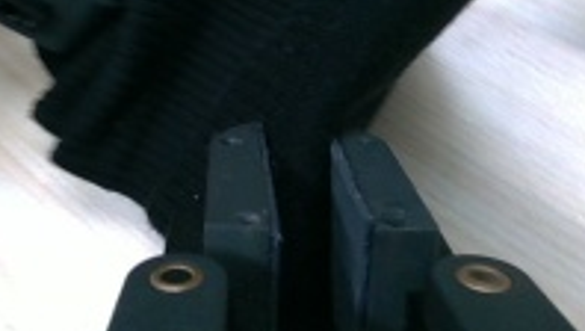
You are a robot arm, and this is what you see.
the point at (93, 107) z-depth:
15.6cm
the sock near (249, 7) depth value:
15.3cm
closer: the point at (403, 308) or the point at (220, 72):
the point at (403, 308)
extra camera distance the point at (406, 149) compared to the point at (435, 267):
8.9cm
